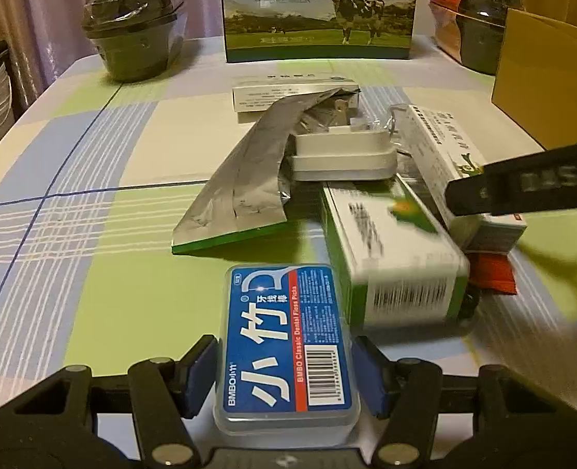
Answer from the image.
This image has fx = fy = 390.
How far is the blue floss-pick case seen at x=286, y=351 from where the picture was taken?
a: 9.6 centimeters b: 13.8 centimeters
b
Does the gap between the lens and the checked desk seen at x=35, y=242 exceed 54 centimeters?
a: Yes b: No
b
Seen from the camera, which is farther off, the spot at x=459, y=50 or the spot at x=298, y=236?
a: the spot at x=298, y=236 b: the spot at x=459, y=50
b
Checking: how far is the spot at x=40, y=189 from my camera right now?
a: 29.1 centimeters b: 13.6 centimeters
a
